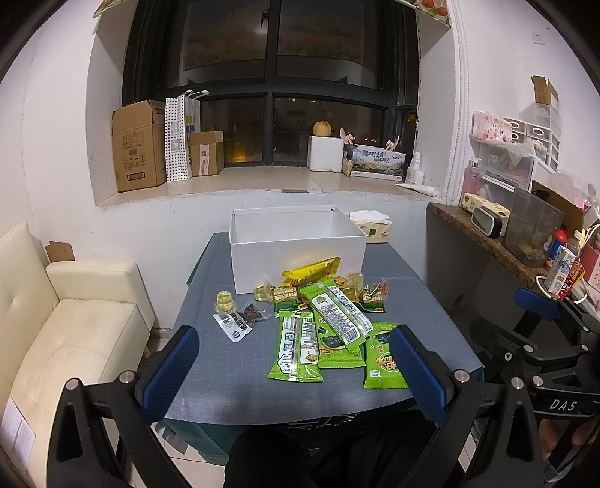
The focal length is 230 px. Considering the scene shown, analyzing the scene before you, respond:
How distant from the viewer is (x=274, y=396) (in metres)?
0.288

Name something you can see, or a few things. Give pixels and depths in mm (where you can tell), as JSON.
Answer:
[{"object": "white box", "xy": [296, 239]}, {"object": "table", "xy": [239, 389], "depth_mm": 293}, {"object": "dark filling", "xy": [252, 312], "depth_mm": 418}, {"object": "yellow pouch", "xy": [312, 270], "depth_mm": 456}]

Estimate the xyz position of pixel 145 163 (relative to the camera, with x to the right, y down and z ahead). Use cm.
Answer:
(-64.5, -41.4, 76.8)

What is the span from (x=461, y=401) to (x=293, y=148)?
133.7 centimetres

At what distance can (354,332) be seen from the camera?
1.187ft

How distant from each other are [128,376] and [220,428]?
28.3cm

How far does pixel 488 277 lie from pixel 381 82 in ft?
4.525

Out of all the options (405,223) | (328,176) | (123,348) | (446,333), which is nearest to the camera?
(446,333)

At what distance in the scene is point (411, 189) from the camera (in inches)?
36.99

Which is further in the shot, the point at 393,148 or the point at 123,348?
the point at 393,148

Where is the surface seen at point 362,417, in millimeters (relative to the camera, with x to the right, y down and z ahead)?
(107, 256, 299)

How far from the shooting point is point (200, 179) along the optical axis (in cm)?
91.1

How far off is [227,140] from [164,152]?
402mm

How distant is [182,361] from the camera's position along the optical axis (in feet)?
0.288

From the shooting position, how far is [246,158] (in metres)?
1.193

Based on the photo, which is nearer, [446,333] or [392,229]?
[446,333]

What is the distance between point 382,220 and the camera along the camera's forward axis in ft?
2.207

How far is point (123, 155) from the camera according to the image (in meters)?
0.722
